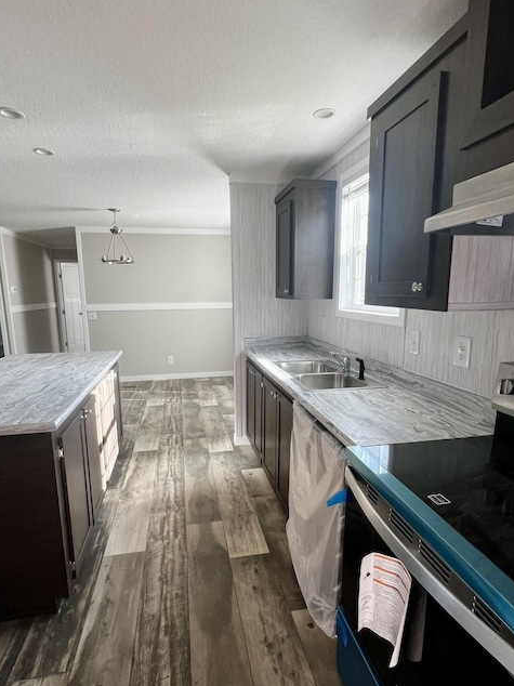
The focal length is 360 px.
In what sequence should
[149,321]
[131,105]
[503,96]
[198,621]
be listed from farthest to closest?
[149,321], [131,105], [198,621], [503,96]

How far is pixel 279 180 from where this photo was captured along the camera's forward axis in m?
3.34

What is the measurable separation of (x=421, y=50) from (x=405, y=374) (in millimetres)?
1507

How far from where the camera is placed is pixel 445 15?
1.42 m

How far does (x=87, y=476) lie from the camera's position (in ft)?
6.62

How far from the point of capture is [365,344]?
2509 mm

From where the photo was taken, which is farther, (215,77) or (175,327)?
(175,327)

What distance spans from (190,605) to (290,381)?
124 cm

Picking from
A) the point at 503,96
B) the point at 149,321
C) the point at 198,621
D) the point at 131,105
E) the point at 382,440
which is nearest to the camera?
the point at 503,96

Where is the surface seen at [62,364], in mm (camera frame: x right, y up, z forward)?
(-1501, -171, 2749)

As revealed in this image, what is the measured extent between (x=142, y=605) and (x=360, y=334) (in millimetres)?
2041

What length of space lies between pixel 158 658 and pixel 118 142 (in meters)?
2.96

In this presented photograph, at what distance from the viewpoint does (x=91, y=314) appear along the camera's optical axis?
5898 mm

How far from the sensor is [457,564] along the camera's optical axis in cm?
69

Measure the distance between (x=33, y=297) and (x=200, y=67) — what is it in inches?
248

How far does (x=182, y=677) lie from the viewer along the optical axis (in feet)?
4.40

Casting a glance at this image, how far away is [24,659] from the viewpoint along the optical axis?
1.40 meters

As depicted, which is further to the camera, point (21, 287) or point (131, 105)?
point (21, 287)

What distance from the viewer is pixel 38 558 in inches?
61.2

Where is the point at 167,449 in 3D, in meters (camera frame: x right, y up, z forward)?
(-0.88, -1.05, 3.47)

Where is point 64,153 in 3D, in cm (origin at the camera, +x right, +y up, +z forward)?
(-144, 141, 273)

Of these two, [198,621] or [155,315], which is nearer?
[198,621]

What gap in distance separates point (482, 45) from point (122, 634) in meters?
2.44
